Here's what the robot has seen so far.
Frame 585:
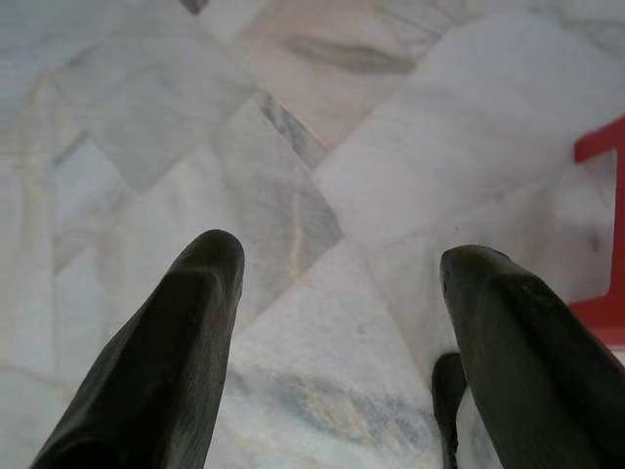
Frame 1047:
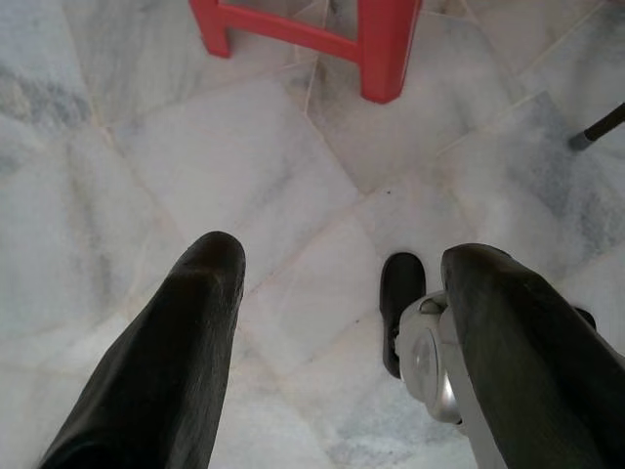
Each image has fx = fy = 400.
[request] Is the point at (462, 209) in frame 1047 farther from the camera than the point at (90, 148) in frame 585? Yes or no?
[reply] No
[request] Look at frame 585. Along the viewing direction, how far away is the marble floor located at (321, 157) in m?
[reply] 0.69 m
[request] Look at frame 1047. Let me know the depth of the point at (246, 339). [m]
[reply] 0.64 m
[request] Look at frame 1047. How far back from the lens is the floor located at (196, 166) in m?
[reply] 0.65 m
